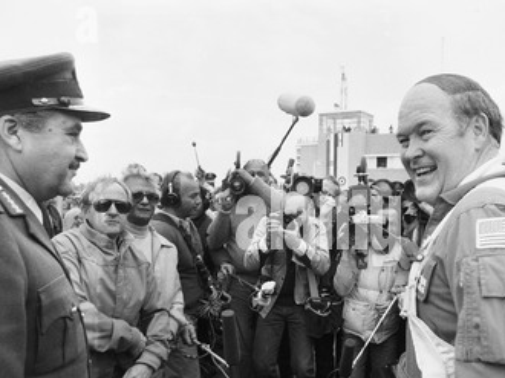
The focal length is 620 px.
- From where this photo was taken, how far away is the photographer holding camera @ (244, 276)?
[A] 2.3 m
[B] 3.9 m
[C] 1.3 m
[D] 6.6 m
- [B] 3.9 m
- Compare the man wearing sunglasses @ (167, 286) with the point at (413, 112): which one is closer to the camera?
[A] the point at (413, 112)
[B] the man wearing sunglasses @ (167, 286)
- [A] the point at (413, 112)
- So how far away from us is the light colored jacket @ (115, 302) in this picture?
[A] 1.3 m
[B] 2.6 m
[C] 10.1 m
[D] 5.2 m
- [B] 2.6 m
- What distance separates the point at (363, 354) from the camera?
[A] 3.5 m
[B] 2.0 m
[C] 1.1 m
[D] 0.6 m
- [A] 3.5 m
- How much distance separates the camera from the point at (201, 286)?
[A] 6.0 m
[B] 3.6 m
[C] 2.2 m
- [B] 3.6 m
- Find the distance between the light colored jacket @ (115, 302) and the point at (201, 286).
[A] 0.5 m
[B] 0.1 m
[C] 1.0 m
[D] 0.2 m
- [C] 1.0 m
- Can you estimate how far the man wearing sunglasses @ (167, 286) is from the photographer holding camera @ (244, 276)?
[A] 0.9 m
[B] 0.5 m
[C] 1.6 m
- [A] 0.9 m
